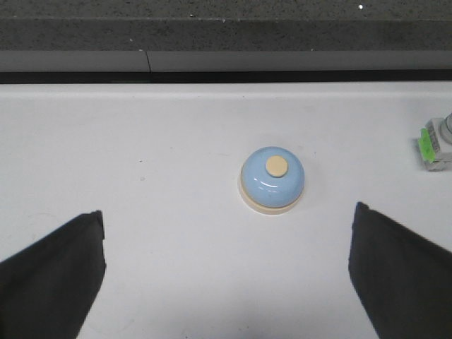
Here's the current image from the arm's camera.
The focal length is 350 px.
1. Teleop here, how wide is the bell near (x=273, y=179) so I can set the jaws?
0.060 meters
